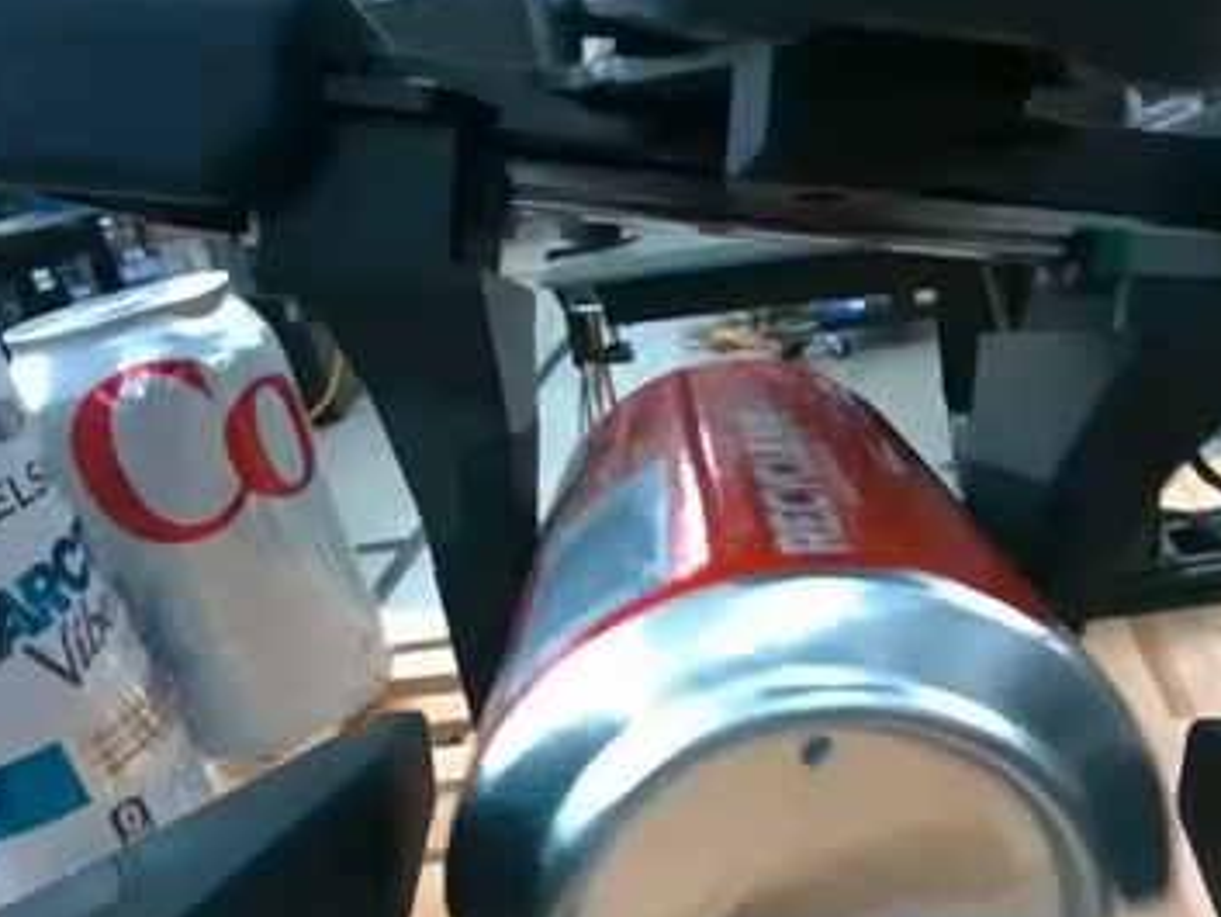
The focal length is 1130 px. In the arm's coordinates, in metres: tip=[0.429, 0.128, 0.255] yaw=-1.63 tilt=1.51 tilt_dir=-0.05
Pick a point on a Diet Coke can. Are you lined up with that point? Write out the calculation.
Diet Coke can: at (150, 368)
Spot straight below the gripper: (812, 762)
Error right in the picture ≈ -0.138 m
Error up in the picture ≈ 0.165 m
Picture right, in the arm's axes = (cos(yaw), sin(yaw)) = (cos(-1.63), sin(-1.63)) = (-0.059, -0.998)
Picture up, in the arm's axes = (-sin(yaw), cos(yaw)) = (0.998, -0.059)
Move = error right × picture right + error up × picture up = -0.138 × (-0.059, -0.998) + 0.165 × (0.998, -0.059) = (0.173, 0.128) m
New position = tip + move = (0.429, 0.128) + (0.173, 0.128) = (0.602, 0.256) m
Length of the move = √(0.173² + 0.128²) = 0.215 m
Lined up (within 0.02 m)? 0.215 ≥ 0.02, so no
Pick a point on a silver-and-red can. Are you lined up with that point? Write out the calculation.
Silver-and-red can: at (811, 863)
Spot straight below the gripper: (812, 762)
Error right in the picture ≈ -0.001 m
Error up in the picture ≈ -0.027 m
Picture right, in the arm's axes = (cos(yaw), sin(yaw)) = (cos(-1.63), sin(-1.63)) = (-0.059, -0.998)
Picture up, in the arm's axes = (-sin(yaw), cos(yaw)) = (0.998, -0.059)
Move = error right × picture right + error up × picture up = -0.001 × (-0.059, -0.998) + (-0.027) × (0.998, -0.059) = (-0.027, 0.003) m
New position = tip + move = (0.429, 0.128) + (-0.027, 0.003) = (0.402, 0.131) m
Length of the move = √((-0.027)² + 0.003²) = 0.027 m
Lined up (within 0.02 m)? 0.027 ≥ 0.02, so no
